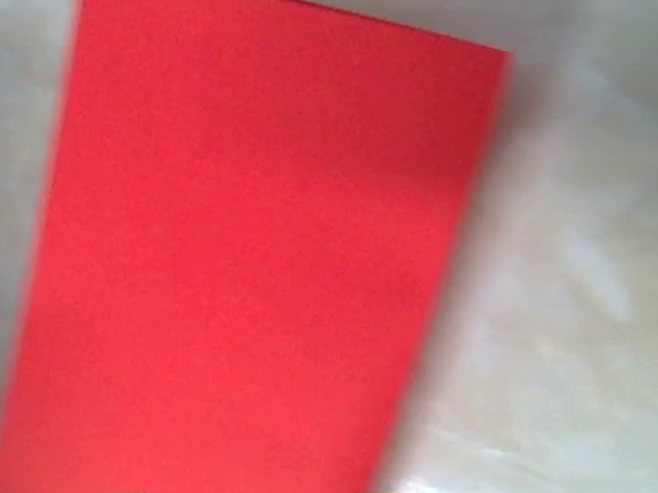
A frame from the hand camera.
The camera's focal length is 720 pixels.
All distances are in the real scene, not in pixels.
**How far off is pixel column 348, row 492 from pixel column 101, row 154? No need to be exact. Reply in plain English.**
Roughly 4 inches.

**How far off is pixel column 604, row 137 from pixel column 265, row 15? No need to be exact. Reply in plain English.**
Roughly 3 inches.

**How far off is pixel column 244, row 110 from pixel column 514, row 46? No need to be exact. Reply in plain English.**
Roughly 2 inches.

